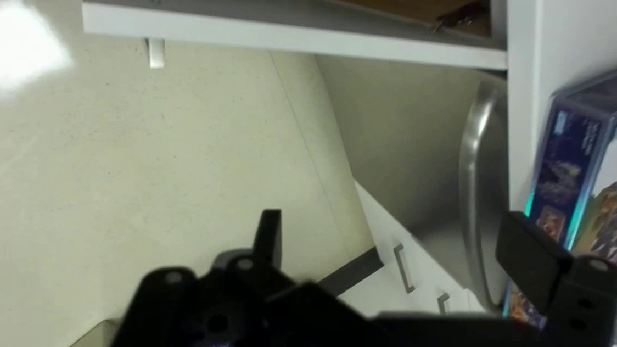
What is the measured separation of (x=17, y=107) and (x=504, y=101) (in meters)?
1.126

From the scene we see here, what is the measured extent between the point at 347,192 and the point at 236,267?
149.9 cm

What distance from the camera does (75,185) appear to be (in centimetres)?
118.2

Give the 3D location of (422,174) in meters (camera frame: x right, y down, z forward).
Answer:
(0.234, 0.002, 0.826)

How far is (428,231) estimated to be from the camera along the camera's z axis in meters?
0.928

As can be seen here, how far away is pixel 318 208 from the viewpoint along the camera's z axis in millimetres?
1586

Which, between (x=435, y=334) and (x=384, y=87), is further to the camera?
(x=384, y=87)

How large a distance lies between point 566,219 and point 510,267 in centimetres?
39.6

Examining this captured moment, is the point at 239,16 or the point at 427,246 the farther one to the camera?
the point at 427,246

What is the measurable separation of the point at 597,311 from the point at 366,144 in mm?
1040

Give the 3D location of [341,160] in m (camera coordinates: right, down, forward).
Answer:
(0.126, -0.049, 1.528)

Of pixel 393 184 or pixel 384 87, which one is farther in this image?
pixel 393 184

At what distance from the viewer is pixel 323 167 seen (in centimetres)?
150.8

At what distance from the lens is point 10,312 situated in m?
1.276

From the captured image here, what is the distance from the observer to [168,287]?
103 millimetres

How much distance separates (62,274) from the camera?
1.284m

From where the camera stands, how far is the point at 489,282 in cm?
70.9
